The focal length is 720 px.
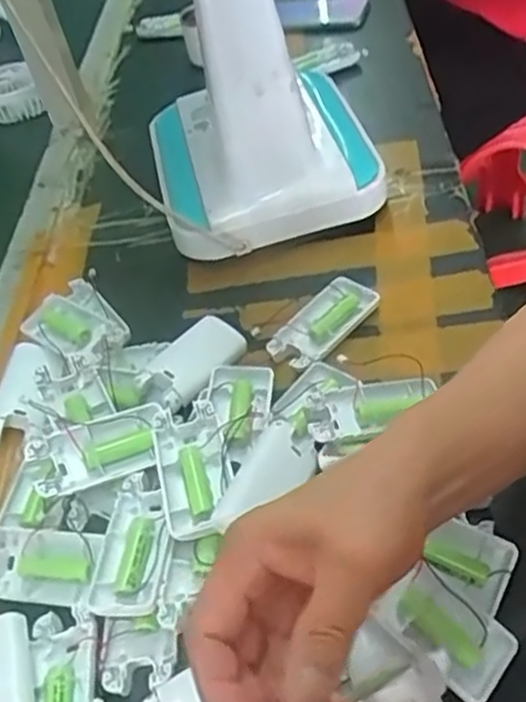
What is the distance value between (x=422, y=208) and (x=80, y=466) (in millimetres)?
378

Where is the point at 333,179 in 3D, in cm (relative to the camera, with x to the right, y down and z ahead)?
(6.2, -14.8, 62.3)

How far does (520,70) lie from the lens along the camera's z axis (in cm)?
118.7

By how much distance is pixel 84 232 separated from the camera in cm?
73.0

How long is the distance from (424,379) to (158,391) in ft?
0.638

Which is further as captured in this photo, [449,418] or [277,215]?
[277,215]

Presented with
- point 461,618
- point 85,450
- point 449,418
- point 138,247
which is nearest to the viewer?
point 449,418

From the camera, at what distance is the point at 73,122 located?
2.896 feet

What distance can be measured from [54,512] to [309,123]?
37.0 centimetres

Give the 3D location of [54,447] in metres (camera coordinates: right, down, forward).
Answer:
(-0.139, 0.065, 0.482)

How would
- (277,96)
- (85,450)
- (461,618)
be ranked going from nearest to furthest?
(461,618)
(85,450)
(277,96)

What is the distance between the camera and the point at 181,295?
649 mm

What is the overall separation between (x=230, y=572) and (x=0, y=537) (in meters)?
0.271

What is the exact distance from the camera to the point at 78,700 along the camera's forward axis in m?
0.393

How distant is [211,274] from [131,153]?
289 mm

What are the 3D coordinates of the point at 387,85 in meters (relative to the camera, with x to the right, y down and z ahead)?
(0.153, -0.324, 0.888)

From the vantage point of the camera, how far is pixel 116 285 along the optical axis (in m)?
0.661

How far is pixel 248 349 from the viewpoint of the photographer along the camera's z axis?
0.574 meters

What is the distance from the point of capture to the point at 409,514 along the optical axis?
0.281 metres

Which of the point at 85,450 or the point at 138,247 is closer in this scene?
the point at 85,450

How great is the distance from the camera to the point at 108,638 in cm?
41.7

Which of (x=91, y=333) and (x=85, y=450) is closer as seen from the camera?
(x=85, y=450)

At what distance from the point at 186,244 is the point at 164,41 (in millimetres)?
537
